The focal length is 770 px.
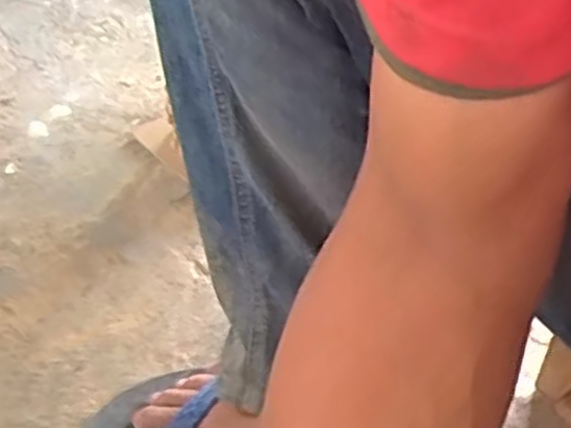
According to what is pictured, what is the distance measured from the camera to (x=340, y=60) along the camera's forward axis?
1.289ft

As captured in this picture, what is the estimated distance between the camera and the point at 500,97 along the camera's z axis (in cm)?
26.0

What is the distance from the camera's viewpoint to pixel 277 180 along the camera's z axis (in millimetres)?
445

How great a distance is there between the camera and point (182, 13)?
415 millimetres

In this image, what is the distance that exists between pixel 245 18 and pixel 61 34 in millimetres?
660

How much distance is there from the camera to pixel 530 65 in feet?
0.793

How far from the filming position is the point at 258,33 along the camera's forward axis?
0.386 metres

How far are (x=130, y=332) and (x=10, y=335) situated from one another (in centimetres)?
9.9

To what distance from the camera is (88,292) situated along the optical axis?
68.0 centimetres

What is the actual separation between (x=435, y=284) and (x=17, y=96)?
0.694 meters

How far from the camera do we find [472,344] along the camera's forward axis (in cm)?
32.3

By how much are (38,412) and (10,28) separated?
573 mm

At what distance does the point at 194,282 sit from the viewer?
2.262ft

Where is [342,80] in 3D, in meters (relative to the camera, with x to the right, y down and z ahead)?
(0.029, -0.069, 0.398)

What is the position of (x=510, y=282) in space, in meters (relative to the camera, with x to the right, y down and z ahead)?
(0.094, 0.029, 0.324)

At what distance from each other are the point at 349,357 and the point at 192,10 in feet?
0.670

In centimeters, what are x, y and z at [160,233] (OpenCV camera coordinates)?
(-11.9, 1.9, 73.4)

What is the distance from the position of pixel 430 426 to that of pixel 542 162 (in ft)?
0.383
